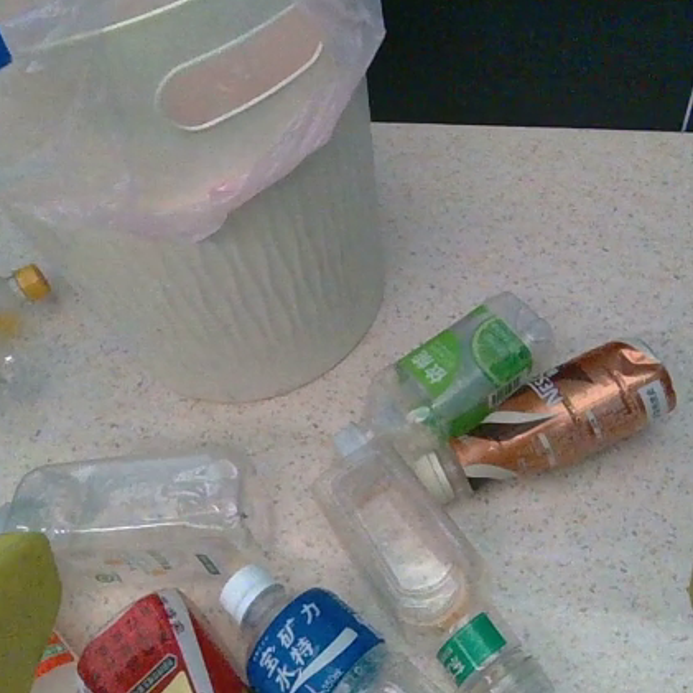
1. If a flashlight at the copper-label bottle @ (567, 407) were aimed straight at the small blue-label bottle @ (303, 646), which way across the photo would its beam point, right or left?
Left.
2. Which arrow key, right or left, moves a cursor on this image from the copper-label bottle @ (567, 407) toward the small blue-label bottle @ (303, 646)?
Left.
